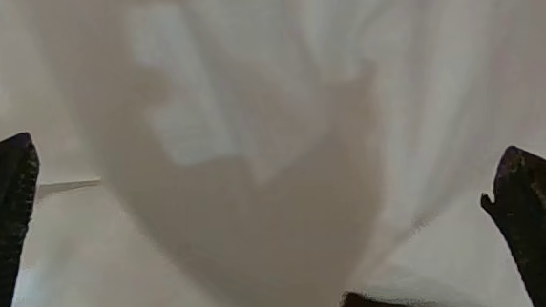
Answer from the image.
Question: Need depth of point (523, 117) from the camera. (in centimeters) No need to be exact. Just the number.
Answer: 46

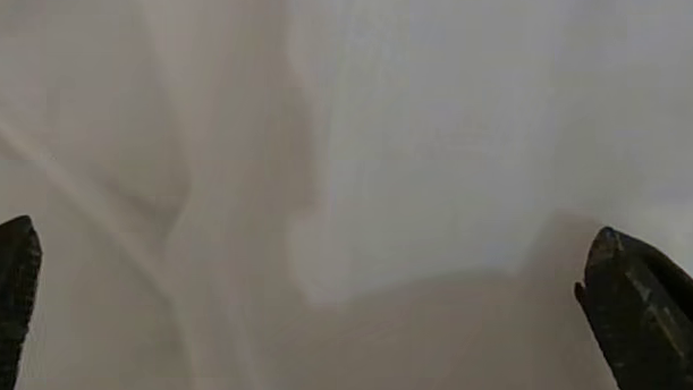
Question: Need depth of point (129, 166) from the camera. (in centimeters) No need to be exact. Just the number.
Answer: 13

